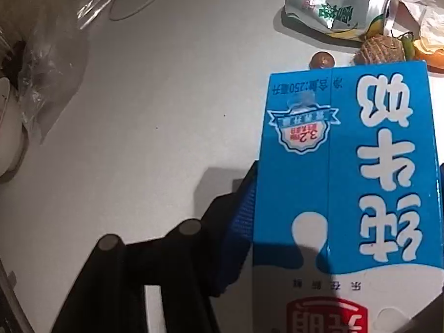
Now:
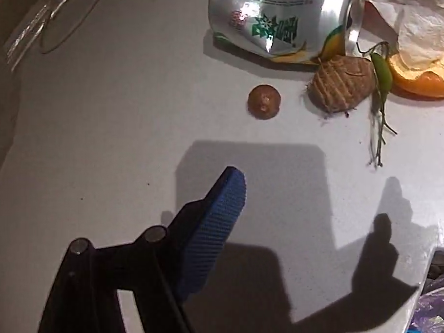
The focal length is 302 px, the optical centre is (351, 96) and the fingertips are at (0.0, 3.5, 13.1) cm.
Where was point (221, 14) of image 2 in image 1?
out of view
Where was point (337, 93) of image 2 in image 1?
[376, 58]
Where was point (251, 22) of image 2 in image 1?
[318, 7]
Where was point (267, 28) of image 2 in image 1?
[330, 12]
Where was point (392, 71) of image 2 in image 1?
[415, 49]
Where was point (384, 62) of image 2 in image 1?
[410, 43]
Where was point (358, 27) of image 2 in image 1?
[393, 19]
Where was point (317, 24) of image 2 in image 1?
[366, 12]
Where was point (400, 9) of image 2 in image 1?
[423, 8]
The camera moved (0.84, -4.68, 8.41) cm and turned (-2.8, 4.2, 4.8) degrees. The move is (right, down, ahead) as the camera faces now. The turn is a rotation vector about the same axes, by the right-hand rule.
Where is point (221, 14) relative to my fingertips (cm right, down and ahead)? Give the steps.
In image 1: out of view, so can't triangulate
Depth ≈ 19.7 cm
Right of the camera ≈ -9.4 cm
Down from the camera ≈ -5.9 cm
Offset = (right, down, depth) - fingertips = (-9.4, -5.9, 19.7) - (0.0, 3.5, 13.1) = (-9.4, -9.4, 6.6) cm
Would the fingertips close on that exact spot? no
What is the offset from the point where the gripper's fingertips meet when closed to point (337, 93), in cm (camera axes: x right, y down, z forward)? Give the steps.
In image 1: (376, 58)
Lens distortion: small
Without the rotation = (376, 58) rotated by (2.8, -4.2, -4.8) degrees = (350, 42)
Shift in y = 42 - 93 = -51 px
Pixels from centre = 42 - 96 = -54 px
Depth = (focal length · move down - pixels from centre · move ahead) / shift = (302 · (-4.68) - (-54) · 8.41) / (-51) = (-1413.36 - (-454.14)) / (-51) = -959.22 / (-51) = 18.8 cm
Right of the camera = (x - centre x) · depth / focal length = (337 - 351) · 18.8 / 302 = -0.9 cm
Down from the camera = (y - centre y) · depth / focal length = (93 - 96) · 18.8 / 302 = -0.2 cm
Offset = (right, down, depth) - fingertips = (-0.9, -0.2, 18.8) - (0.0, 3.5, 13.1) = (-0.9, -3.7, 5.7) cm
Would the fingertips close on that exact spot? no
